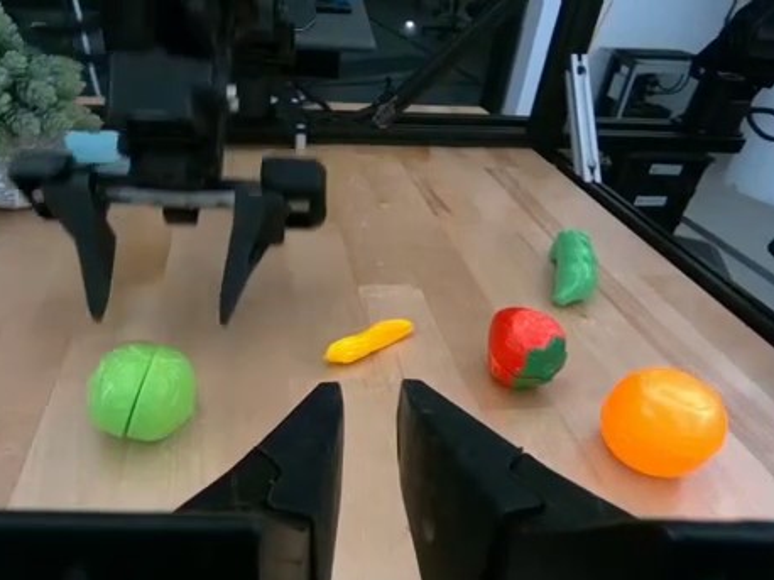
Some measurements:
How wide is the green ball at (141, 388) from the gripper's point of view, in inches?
2.0 in
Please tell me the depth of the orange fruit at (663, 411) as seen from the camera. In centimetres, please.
25.7 cm
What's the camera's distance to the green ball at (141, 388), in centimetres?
25.8 cm
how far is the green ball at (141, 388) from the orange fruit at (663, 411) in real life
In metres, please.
0.247 m
